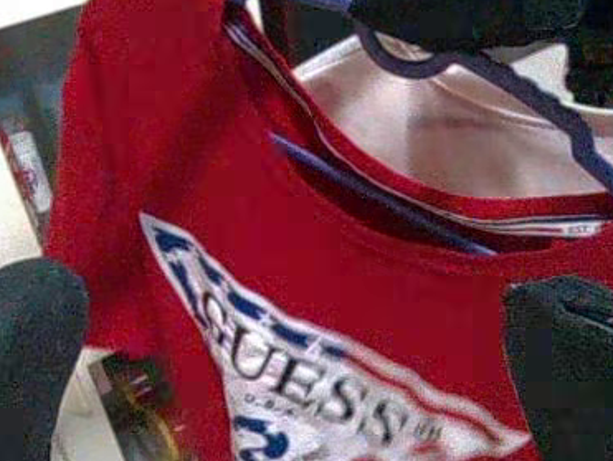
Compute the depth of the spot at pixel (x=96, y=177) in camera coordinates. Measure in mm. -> Looks like 372mm.
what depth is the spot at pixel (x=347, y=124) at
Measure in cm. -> The spot at pixel (x=347, y=124) sits about 34.7cm away.
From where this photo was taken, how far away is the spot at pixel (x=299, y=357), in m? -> Maybe 0.370m.
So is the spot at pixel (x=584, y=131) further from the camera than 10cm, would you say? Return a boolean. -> true
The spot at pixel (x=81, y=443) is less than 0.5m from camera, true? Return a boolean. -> false
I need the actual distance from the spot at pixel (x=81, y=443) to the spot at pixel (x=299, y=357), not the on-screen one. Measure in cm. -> I get 45.5cm.
